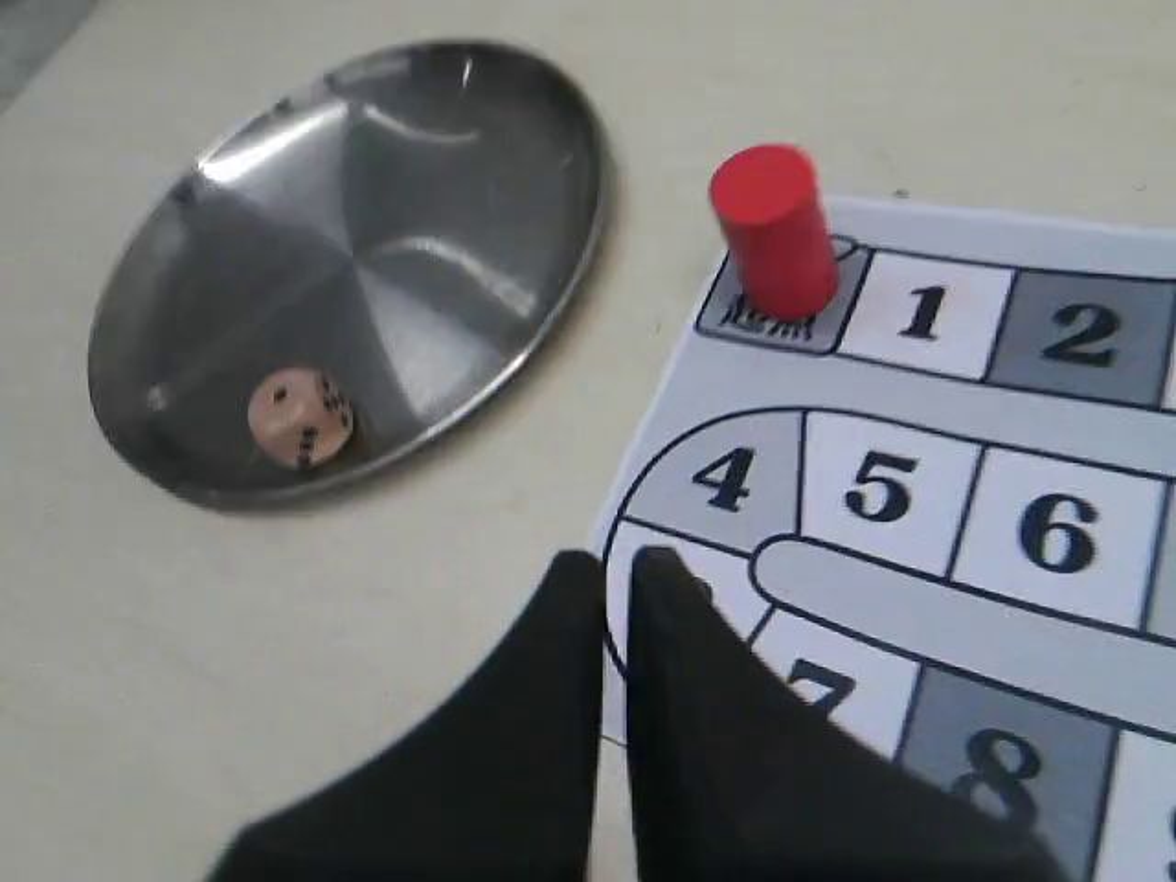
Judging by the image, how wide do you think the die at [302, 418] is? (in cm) 3.8 centimetres
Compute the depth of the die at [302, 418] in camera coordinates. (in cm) 33.2 centimetres
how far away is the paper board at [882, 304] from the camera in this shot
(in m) 0.325 metres
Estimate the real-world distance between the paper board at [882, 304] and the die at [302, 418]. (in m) 0.214 metres
